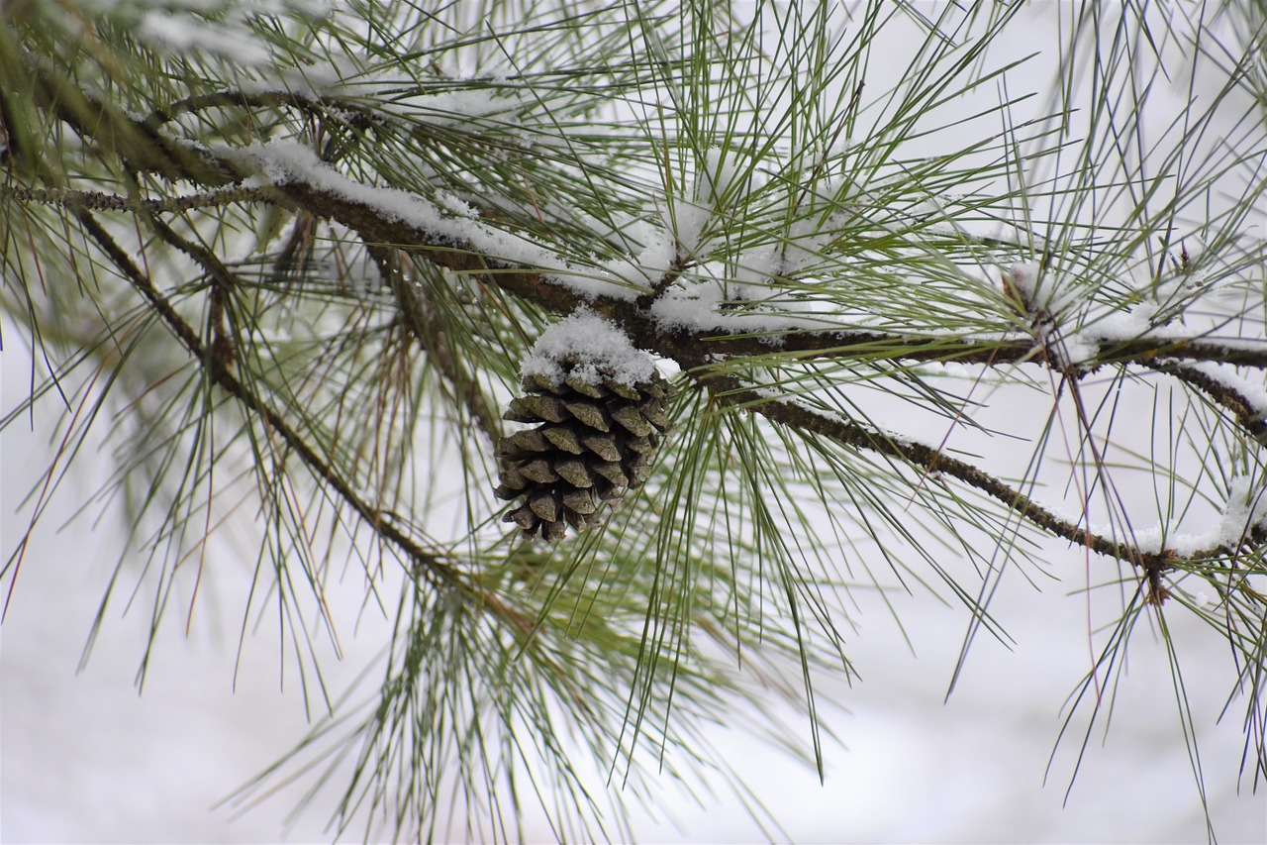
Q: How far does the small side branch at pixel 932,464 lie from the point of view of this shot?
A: Around 34.6cm.
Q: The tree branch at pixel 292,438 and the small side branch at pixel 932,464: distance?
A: Around 26.6cm.
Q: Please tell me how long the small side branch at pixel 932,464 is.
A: Around 16.9cm.
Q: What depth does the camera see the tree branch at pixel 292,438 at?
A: Around 46.3cm.
